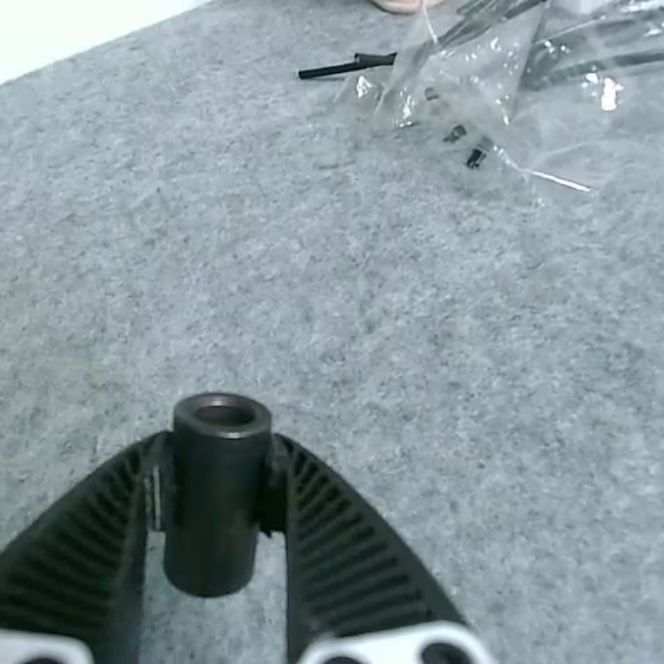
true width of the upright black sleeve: 2.2 centimetres
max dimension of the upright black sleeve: 4.2 centimetres
